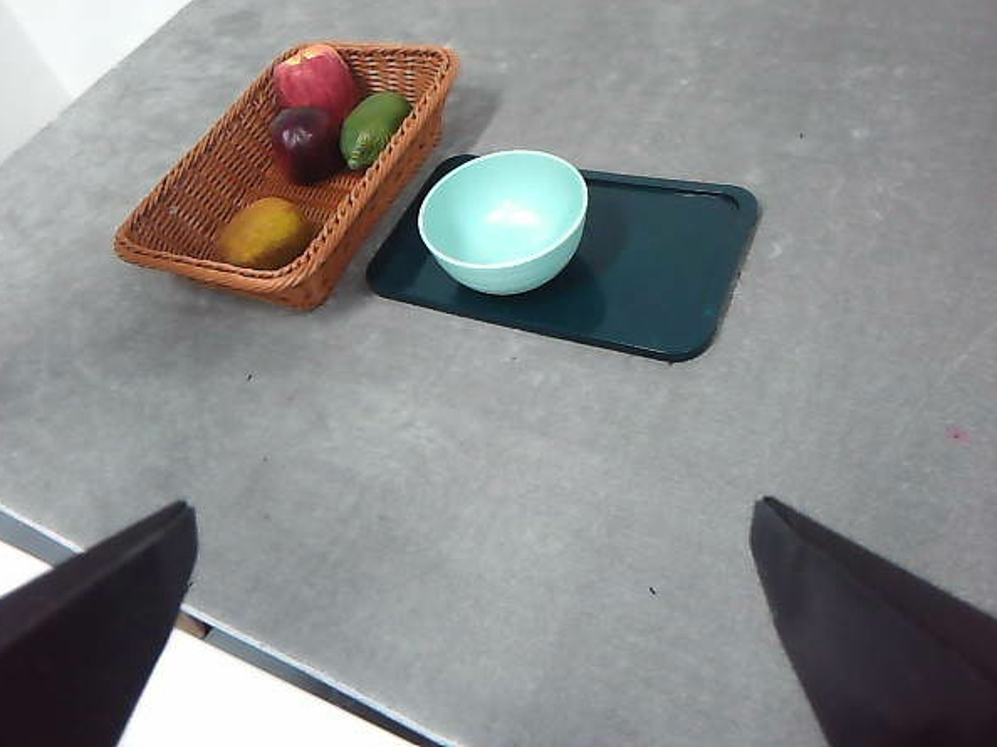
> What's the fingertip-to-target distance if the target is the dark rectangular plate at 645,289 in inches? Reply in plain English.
Distance from the fingertips to the dark rectangular plate at 645,289: 16.7 inches.
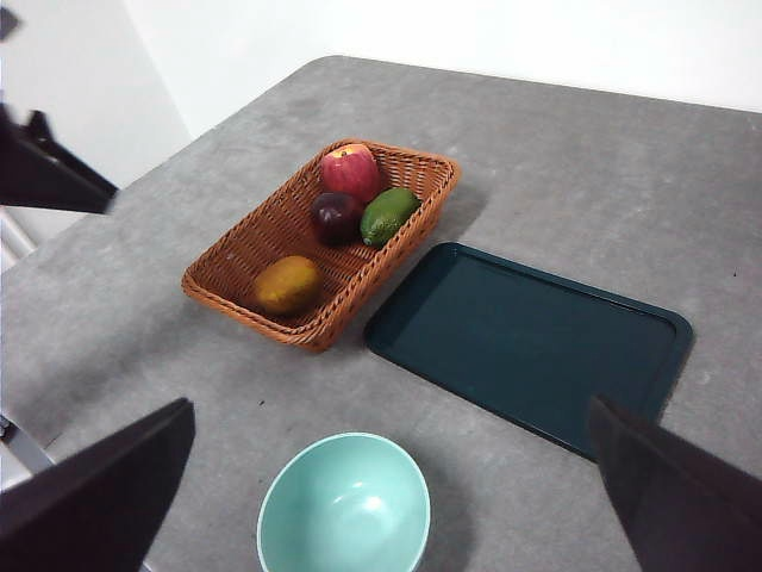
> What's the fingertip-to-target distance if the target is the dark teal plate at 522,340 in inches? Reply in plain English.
Distance from the fingertips to the dark teal plate at 522,340: 15.5 inches.
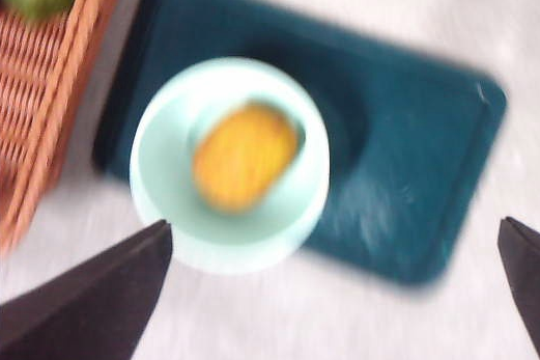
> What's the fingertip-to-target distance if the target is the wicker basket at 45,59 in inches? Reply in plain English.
Distance from the fingertips to the wicker basket at 45,59: 12.1 inches.
